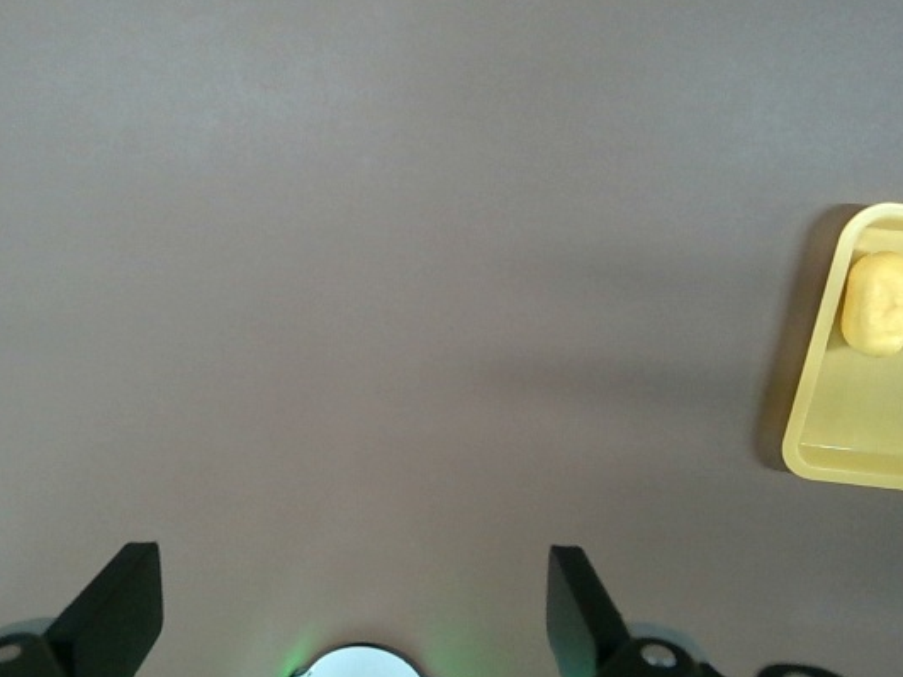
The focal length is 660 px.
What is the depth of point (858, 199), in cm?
57.3
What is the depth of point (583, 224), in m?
0.598
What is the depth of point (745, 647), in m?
0.689
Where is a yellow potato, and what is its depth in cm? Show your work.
Pixel: (885, 290)
Endpoints: (874, 355), (890, 251)
Apparent span = √((890 − 874)² + (355 − 251)²) = 105 px
Real span ≈ 9.2 cm
Distance from the camera = focal length × real span ÷ apparent span = 660 × 9.2 ÷ 105 = 57.8 cm
